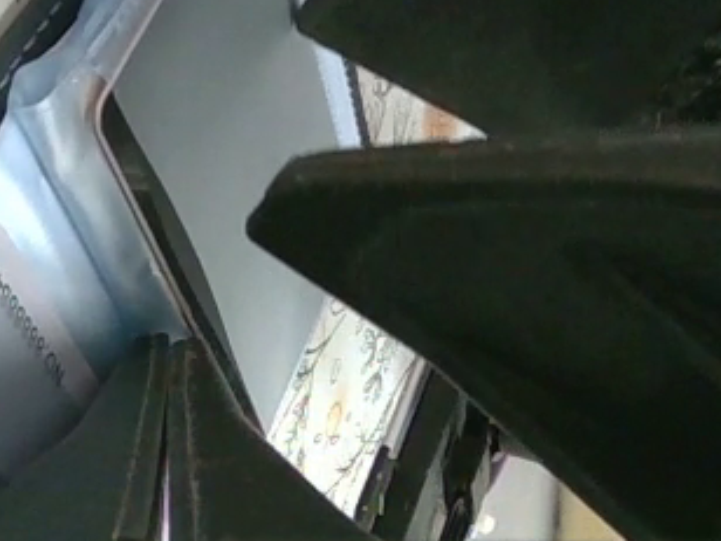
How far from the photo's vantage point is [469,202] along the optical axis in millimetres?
111

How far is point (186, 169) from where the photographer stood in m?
0.131

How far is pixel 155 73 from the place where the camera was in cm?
12.1

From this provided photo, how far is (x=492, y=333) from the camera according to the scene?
0.404 feet

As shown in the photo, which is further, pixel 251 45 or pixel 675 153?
pixel 251 45

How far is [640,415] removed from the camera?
0.127 metres

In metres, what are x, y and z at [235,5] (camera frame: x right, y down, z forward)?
(-0.018, -0.037, 0.140)

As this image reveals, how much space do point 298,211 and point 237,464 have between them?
0.034m

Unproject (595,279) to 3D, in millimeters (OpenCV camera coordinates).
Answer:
(25, 1, 115)

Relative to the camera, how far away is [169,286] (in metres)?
0.131

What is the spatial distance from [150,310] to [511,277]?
0.046 m

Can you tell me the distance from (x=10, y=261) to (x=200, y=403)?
0.026 metres

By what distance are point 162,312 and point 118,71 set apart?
0.114 feet

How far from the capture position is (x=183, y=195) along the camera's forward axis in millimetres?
131

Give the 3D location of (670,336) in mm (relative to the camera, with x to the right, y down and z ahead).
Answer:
(32, 7, 115)

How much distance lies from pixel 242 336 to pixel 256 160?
0.027 metres

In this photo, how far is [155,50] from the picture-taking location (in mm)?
120

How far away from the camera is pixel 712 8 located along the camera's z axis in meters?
0.154
